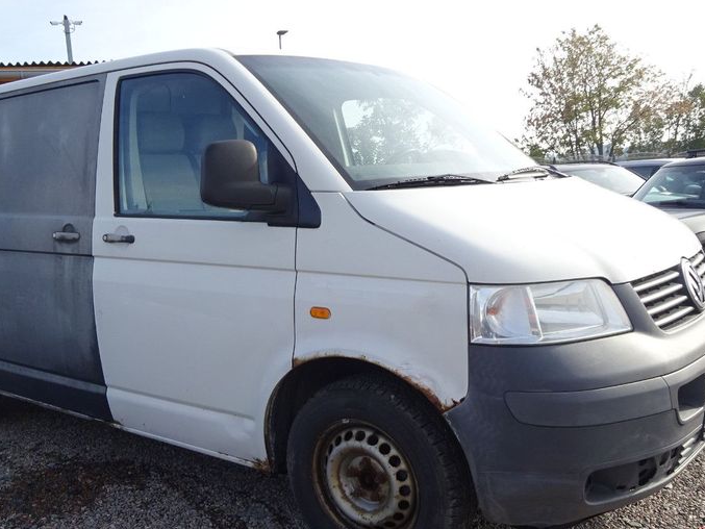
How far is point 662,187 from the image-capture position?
29.4 feet

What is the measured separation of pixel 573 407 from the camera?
241cm

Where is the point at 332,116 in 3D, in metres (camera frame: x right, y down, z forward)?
(-0.08, -0.61, 3.20)

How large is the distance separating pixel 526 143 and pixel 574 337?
3607 cm

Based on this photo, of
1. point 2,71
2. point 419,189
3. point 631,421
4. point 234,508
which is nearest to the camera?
point 631,421

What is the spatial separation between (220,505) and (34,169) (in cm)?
200

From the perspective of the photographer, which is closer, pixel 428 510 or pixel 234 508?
pixel 428 510

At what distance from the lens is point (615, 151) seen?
38.6 m

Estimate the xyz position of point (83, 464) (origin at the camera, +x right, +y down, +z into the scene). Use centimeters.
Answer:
(-150, 112, 414)

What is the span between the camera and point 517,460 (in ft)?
8.14

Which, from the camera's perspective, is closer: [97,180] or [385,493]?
[385,493]

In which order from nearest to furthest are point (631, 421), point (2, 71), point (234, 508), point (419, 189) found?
point (631, 421)
point (419, 189)
point (234, 508)
point (2, 71)

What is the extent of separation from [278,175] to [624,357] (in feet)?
4.61

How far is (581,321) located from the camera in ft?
8.34

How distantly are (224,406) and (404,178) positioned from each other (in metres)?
1.21

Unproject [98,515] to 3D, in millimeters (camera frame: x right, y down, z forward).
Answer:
(-1192, 1179, 3483)

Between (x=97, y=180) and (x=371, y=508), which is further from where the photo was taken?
(x=97, y=180)

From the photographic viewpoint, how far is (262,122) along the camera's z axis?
3059 millimetres

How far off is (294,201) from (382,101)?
35.0 inches

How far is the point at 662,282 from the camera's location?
2867 millimetres

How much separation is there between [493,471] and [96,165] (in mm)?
2347

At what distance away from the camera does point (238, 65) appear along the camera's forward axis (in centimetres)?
322

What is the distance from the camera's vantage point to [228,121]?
3209 mm
